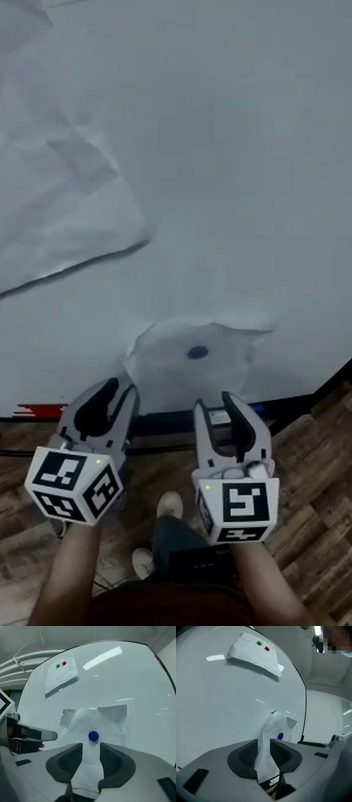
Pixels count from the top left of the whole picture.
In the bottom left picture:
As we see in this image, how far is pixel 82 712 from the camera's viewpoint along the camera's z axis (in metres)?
0.20

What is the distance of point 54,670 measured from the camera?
0.31 m

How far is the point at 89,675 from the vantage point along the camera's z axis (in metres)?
0.23

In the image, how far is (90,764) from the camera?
0.519 ft

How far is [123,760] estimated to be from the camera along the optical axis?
0.05 meters

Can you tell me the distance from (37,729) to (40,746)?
0.183 ft

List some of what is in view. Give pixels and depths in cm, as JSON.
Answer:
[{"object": "blue magnet", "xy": [93, 736], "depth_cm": 16.9}]

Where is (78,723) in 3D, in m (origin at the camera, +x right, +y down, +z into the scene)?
(-0.032, 0.031, 0.196)

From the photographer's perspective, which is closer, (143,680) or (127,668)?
(143,680)

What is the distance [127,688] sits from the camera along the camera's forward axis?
0.17m

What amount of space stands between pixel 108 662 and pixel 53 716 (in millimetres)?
339

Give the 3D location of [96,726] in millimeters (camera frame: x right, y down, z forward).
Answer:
(25, 39, 177)

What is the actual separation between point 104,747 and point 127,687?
0.652ft

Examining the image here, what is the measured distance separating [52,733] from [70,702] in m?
0.12

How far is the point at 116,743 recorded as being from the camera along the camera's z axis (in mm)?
151

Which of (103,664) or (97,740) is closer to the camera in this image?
(97,740)

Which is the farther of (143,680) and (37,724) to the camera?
(37,724)

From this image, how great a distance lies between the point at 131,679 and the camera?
172 mm
